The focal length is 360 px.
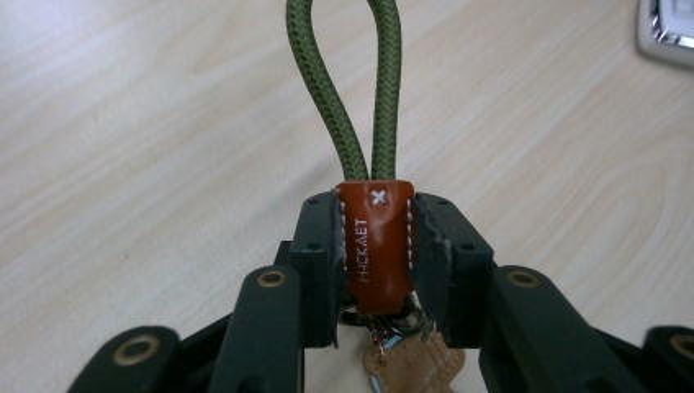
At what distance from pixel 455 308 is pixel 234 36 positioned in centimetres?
16.5

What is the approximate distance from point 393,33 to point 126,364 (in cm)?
9.5

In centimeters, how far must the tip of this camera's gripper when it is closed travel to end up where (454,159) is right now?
6.5

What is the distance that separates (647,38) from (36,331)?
30.6 cm

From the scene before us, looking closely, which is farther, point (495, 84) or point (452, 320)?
point (495, 84)

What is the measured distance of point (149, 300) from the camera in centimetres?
12.8

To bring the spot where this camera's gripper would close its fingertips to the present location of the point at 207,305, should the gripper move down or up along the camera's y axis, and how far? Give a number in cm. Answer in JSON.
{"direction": "down", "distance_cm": 3.2}

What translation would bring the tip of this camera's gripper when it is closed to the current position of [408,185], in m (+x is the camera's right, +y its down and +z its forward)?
(0.007, -0.010, -0.015)

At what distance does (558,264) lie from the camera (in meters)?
0.14

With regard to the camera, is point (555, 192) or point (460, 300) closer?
point (460, 300)

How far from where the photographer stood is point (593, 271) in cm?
14.5

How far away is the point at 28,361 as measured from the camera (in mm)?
118

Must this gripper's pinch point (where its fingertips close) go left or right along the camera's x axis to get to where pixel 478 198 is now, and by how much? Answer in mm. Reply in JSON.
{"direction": "right", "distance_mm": 47}

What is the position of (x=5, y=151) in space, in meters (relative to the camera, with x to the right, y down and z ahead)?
(-0.140, -0.019, 0.145)

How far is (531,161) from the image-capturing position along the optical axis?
16.2cm

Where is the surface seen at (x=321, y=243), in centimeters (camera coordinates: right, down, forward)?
(-0.5, 1.0, 7.7)

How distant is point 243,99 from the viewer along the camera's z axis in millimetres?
163

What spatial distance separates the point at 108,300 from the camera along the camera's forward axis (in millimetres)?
126

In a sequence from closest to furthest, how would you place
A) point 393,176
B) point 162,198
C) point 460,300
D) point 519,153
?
point 460,300
point 393,176
point 162,198
point 519,153

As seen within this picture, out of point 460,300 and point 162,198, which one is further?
point 162,198

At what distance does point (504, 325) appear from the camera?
63mm

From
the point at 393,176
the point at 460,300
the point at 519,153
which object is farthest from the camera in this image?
the point at 519,153

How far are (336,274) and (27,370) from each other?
0.12 m

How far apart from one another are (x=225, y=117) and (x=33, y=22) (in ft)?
0.36

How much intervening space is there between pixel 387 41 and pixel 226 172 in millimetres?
87

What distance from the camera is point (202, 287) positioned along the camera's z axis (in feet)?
0.43

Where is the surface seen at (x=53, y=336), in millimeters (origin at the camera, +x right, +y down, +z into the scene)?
(-101, 48, 121)
